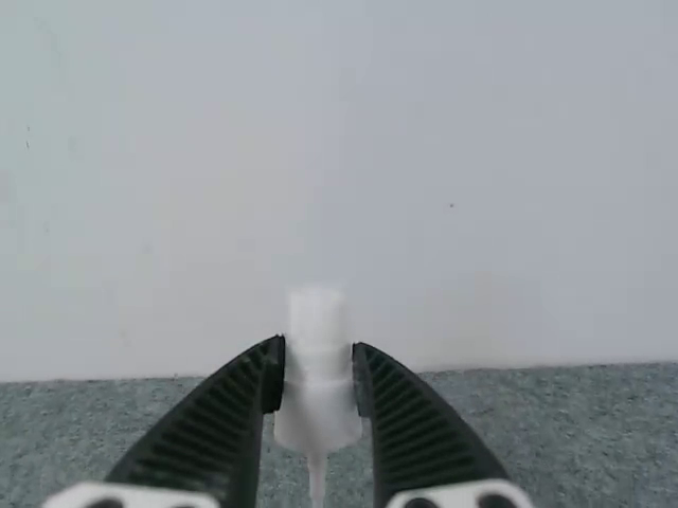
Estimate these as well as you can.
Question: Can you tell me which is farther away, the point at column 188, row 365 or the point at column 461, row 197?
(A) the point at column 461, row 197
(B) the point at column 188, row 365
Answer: B

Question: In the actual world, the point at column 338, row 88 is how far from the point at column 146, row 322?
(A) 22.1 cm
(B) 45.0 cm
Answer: A

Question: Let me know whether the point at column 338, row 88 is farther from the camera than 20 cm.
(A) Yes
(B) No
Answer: A

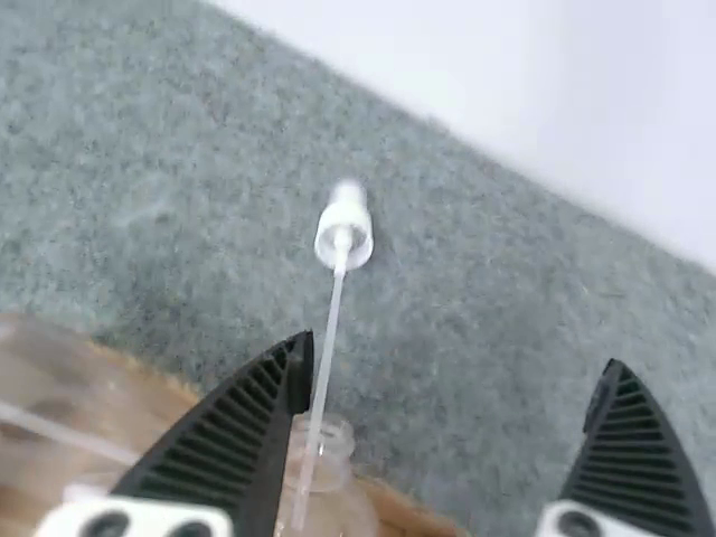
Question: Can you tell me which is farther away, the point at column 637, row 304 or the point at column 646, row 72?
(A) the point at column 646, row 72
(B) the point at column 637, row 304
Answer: B

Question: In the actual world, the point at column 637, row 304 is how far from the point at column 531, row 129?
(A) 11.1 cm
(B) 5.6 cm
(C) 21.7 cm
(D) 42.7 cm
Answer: A

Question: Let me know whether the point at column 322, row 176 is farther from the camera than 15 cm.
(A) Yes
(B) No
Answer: A

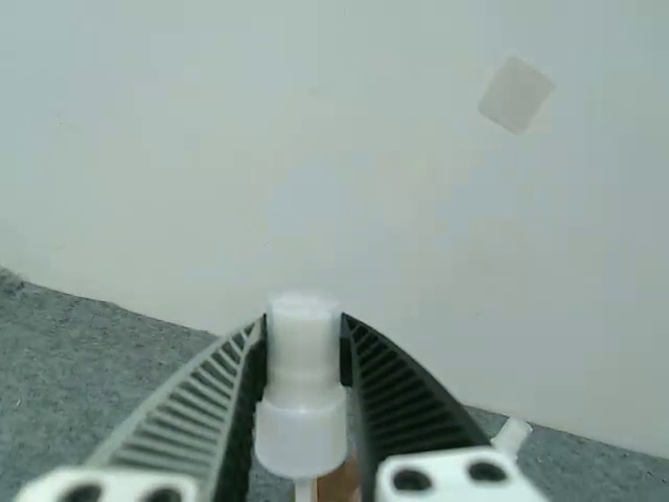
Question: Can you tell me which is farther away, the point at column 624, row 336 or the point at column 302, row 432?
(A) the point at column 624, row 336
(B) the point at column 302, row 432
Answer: A

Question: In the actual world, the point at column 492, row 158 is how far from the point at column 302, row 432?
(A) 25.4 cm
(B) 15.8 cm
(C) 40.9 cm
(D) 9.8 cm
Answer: C

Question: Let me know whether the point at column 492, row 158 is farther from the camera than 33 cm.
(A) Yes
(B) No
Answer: A

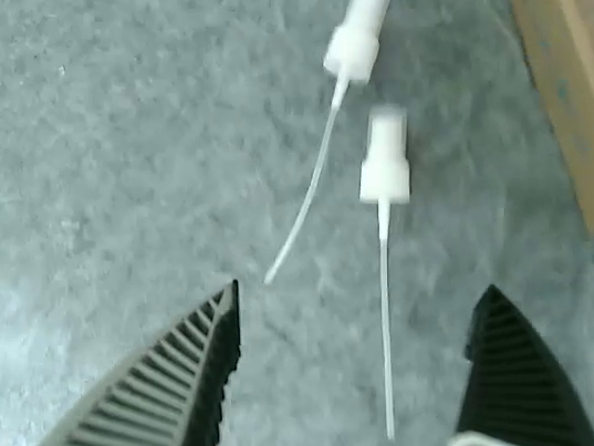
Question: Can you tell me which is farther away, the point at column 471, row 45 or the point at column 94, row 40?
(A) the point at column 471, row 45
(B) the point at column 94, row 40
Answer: B

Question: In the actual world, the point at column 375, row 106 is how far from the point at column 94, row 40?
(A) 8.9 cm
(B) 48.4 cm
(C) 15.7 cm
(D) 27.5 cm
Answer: C

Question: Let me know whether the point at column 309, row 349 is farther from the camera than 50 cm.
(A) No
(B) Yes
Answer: A

